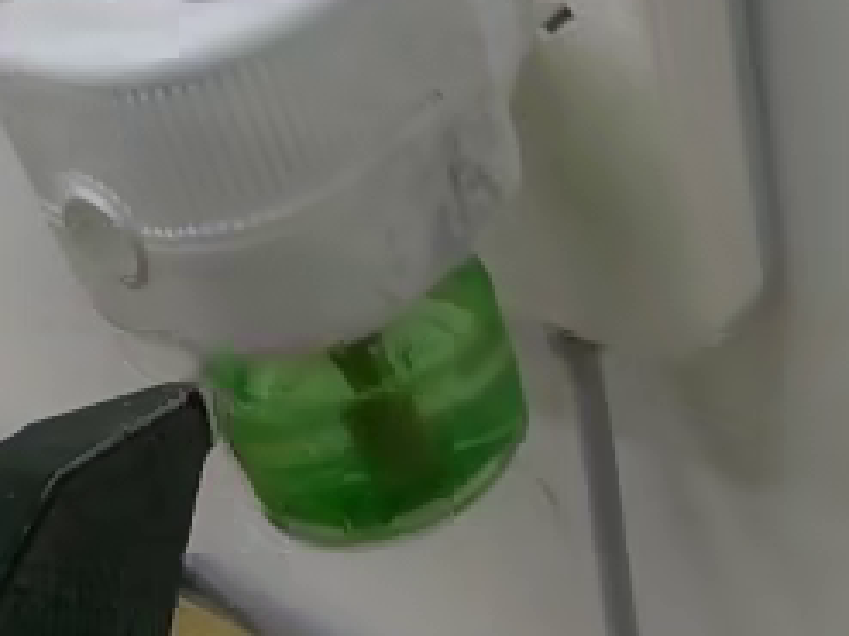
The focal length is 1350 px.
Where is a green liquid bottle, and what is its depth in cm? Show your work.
Position in the image: (362, 421)
Opposite edges: (245, 473), (518, 368)
Apparent size = √((518 - 245)² + (473 - 368)²) = 292 px
Actual size ≈ 4.1 cm
Distance from the camera = focal length · actual size / apparent size = 1350 · 4.1 / 292 = 19.0 cm
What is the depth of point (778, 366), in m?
0.252
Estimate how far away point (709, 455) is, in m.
0.277
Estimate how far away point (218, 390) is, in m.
0.178
